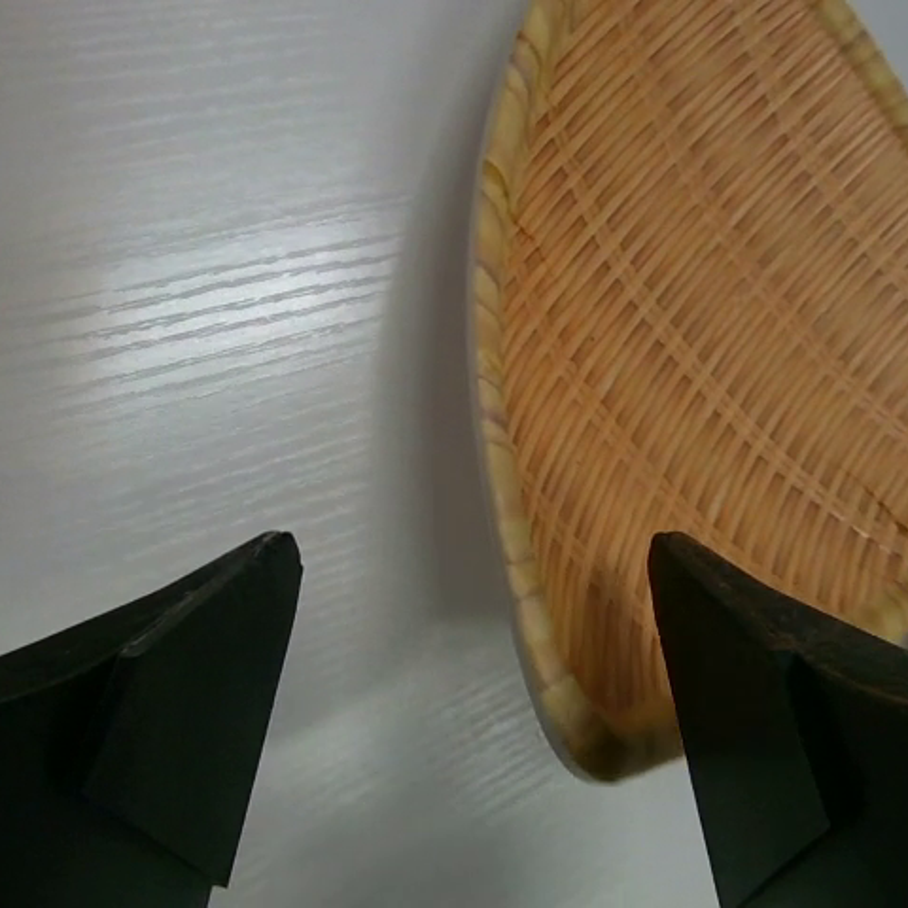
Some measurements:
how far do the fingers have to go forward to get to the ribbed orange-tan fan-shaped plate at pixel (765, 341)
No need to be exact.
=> 8 cm.
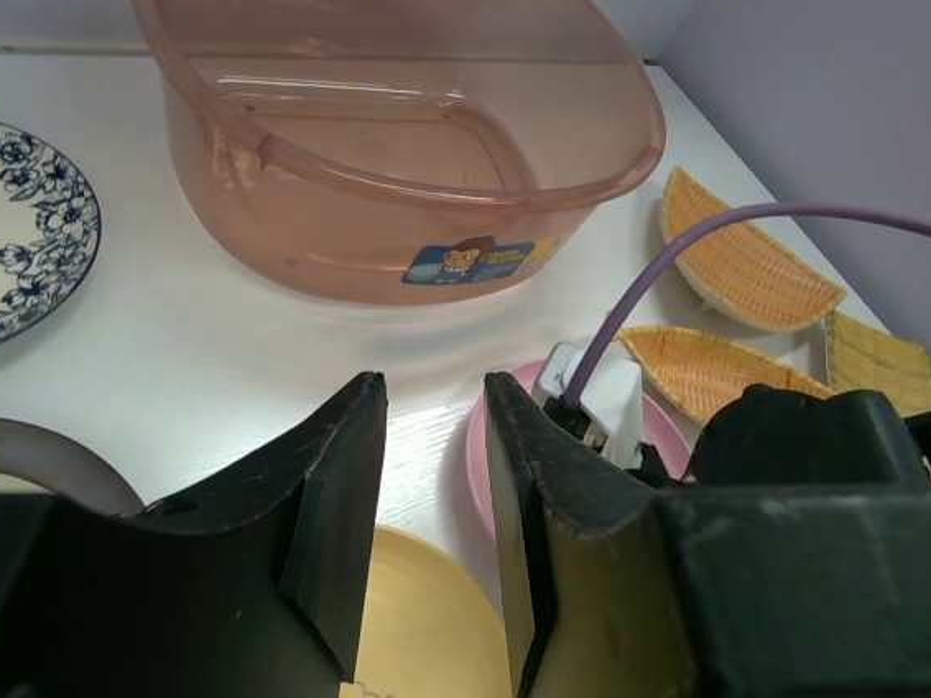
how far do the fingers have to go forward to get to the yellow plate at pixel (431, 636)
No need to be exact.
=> 1 cm.
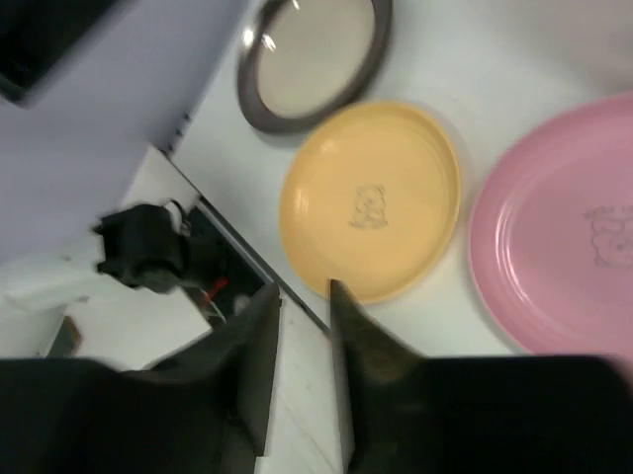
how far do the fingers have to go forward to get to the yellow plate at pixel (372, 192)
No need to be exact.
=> 21 cm.
